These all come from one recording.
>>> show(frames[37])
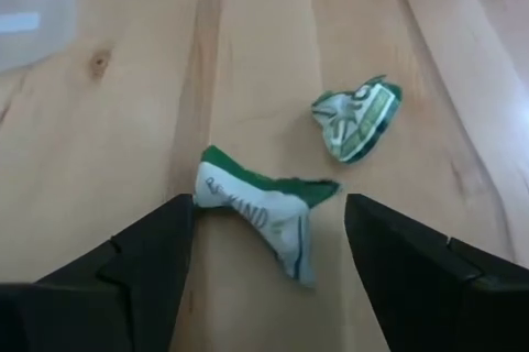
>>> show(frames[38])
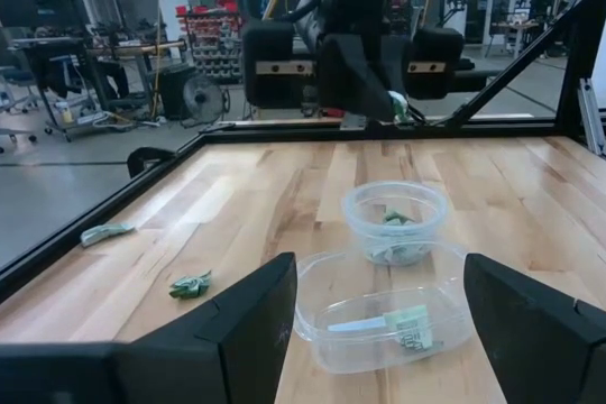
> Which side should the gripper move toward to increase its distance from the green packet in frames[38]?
left
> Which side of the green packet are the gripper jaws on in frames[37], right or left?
left
